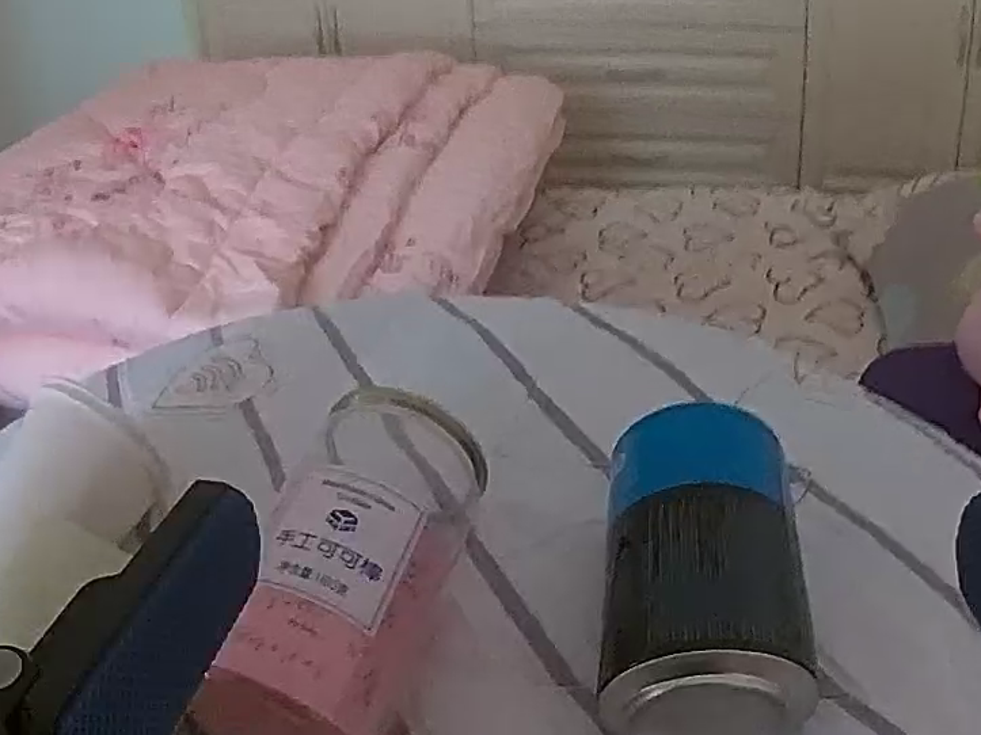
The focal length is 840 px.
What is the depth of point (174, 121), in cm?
126.3
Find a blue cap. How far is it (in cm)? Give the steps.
Position in the image: (696, 453)
Opposite edges: (610, 463), (782, 449)
Size in pixels = sqrt((782 - 610)^2 + (463 - 449)^2) = 173 px
Real size ≈ 6.0 cm
Depth = focal length * real size / size in pixels = 840 * 6.0 / 173 = 29.1 cm
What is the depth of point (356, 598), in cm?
22.2
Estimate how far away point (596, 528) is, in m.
0.316
